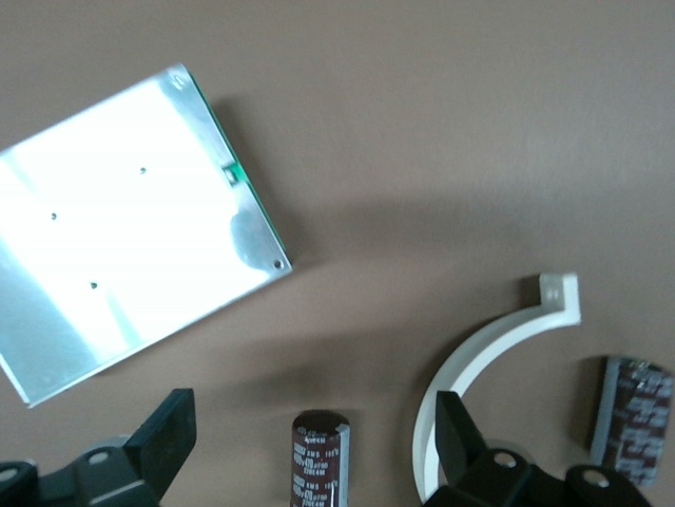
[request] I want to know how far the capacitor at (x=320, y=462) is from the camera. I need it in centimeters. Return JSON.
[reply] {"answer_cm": 19.8}
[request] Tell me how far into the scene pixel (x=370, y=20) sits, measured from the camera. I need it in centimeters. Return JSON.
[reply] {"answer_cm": 21.3}
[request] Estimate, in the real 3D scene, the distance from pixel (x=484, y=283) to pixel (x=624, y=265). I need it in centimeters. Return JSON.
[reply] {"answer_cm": 8.5}
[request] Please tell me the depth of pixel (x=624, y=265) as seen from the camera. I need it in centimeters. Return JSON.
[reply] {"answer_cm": 23.4}
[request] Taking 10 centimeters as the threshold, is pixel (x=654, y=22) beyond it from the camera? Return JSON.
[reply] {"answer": true}
